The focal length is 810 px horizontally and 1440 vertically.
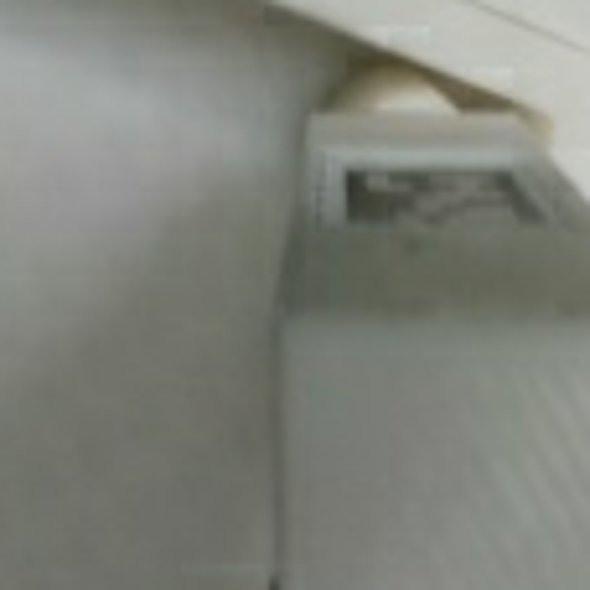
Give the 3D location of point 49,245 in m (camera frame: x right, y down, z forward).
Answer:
(-0.043, -0.005, 0.150)

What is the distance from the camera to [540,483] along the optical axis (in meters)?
0.070

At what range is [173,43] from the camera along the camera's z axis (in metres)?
0.145

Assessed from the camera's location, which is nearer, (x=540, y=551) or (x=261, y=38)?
(x=540, y=551)

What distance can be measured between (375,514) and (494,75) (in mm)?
62

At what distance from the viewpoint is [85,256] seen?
0.492ft

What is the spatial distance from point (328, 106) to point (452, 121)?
0.027 metres

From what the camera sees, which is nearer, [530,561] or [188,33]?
[530,561]

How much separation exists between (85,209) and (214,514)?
39 mm

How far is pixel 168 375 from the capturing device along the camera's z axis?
6.04 inches

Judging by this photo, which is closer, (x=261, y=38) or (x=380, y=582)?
(x=380, y=582)

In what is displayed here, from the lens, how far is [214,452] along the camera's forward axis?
0.511ft

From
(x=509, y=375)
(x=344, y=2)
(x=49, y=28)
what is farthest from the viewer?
(x=49, y=28)

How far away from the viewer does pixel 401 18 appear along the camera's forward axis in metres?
0.119

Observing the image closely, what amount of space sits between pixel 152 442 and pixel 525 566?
96 millimetres

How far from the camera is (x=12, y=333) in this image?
0.152 m

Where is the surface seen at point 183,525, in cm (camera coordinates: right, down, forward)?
(-2.0, 2.4, 15.8)

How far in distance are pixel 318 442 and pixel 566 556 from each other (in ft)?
0.074

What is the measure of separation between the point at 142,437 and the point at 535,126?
7.8 centimetres

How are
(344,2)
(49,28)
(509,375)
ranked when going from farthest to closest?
(49,28) → (344,2) → (509,375)

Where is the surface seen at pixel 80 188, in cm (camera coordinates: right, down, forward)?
(-3.7, -1.1, 14.8)

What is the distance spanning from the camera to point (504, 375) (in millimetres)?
69

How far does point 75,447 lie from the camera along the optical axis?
15.5 cm
